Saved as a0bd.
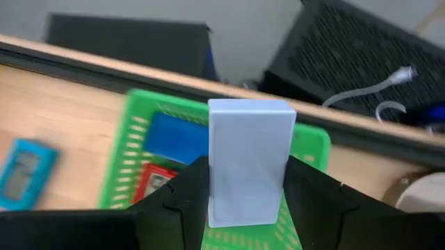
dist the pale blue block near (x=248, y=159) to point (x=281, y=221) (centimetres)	11.6
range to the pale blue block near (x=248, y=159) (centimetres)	9.9
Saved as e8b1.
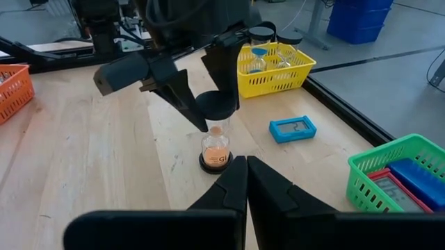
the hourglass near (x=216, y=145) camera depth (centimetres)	27.7
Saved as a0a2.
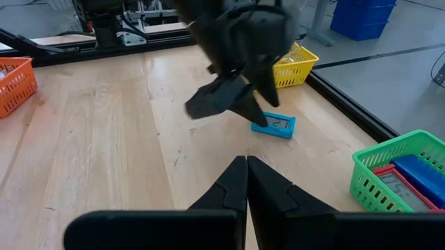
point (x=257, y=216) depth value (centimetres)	8.1
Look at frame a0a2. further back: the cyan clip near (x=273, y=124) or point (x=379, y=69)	point (x=379, y=69)
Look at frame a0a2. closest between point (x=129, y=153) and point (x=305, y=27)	point (x=129, y=153)
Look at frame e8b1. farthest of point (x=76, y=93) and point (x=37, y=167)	point (x=76, y=93)
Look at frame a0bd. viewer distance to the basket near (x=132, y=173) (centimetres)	18.2
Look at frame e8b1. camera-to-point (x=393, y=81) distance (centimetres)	208.2
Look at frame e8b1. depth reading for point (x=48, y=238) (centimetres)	23.3
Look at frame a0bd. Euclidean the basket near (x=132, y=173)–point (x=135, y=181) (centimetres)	0.9
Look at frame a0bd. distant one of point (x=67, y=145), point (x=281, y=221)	point (x=67, y=145)
